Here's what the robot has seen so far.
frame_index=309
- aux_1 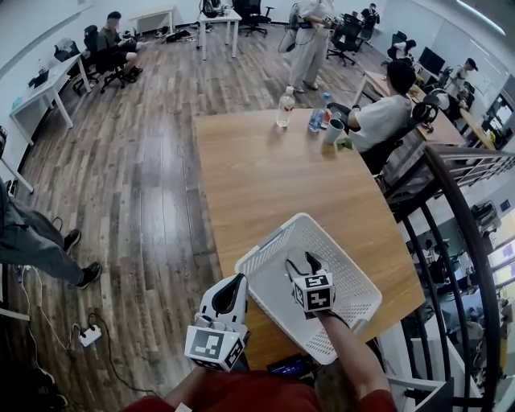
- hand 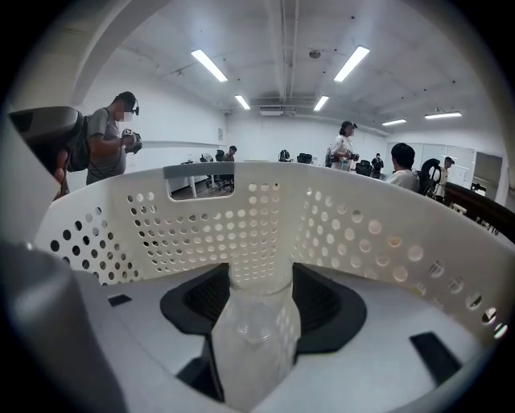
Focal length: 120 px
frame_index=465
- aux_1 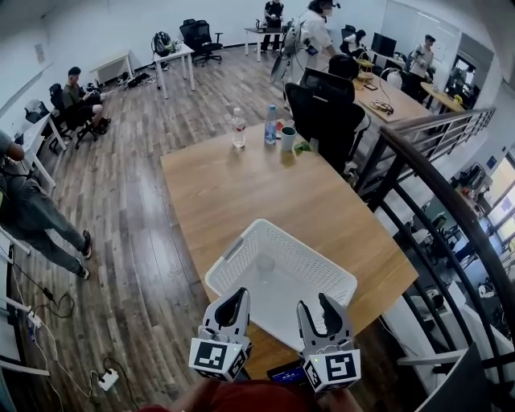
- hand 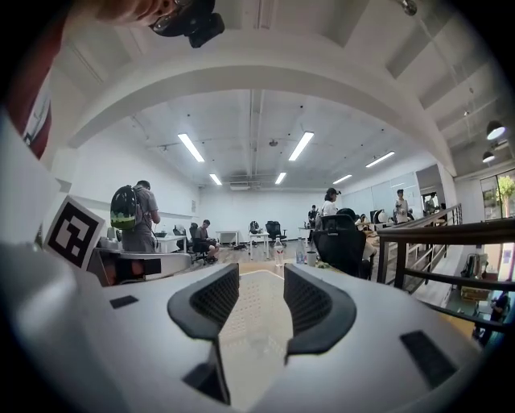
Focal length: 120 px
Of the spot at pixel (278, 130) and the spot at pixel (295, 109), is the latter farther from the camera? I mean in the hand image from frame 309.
nope
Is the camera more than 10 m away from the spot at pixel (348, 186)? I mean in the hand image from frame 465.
nope
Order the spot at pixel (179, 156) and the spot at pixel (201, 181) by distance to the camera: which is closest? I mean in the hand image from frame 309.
That would be the spot at pixel (179, 156).
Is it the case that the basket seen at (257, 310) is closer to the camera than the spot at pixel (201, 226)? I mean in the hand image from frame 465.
yep
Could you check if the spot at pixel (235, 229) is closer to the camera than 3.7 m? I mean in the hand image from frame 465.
nope
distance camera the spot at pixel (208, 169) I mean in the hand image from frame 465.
About 4.76 m.
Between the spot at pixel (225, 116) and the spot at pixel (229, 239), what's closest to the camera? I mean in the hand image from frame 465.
Should be the spot at pixel (225, 116).
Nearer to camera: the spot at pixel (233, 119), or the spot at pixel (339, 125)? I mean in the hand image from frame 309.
The spot at pixel (339, 125), I think.
